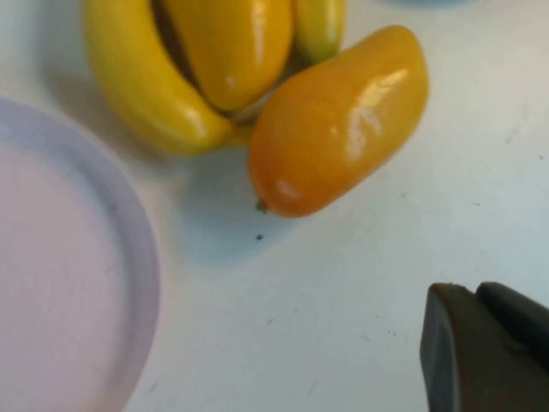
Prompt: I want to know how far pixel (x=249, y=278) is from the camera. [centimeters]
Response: Roughly 28.6 centimeters.

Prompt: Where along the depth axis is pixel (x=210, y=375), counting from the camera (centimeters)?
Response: 27.8 centimeters from the camera.

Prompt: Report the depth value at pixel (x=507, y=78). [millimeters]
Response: The camera is 321 millimeters from pixel (x=507, y=78).

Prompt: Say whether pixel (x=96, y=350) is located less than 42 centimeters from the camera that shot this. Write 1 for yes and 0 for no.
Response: 1

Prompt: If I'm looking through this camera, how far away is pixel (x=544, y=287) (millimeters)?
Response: Close to 305 millimeters.

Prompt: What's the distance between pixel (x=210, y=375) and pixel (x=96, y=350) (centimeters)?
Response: About 6.1 centimeters, straight-line.

